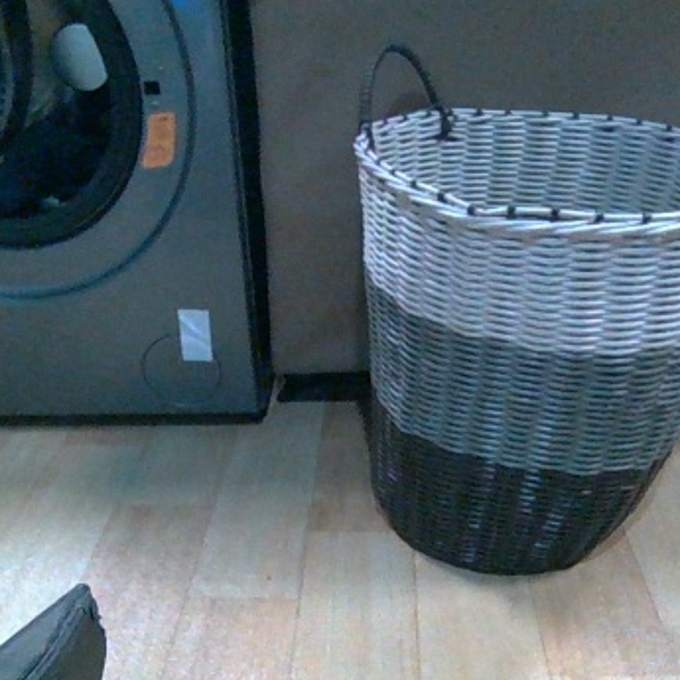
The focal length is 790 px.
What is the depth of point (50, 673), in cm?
8.7
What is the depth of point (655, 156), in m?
0.876
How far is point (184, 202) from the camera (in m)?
0.922
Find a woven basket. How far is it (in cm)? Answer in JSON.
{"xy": [568, 265], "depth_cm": 64.9}
